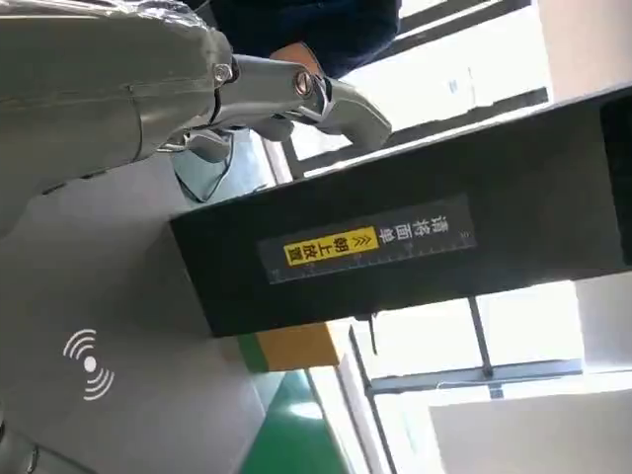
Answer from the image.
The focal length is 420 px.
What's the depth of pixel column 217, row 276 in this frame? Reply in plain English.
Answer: The camera sees pixel column 217, row 276 at a depth of 475 mm.
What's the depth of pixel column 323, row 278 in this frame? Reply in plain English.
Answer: The camera sees pixel column 323, row 278 at a depth of 442 mm.
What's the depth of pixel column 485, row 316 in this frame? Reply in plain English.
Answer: The camera sees pixel column 485, row 316 at a depth of 3082 mm.
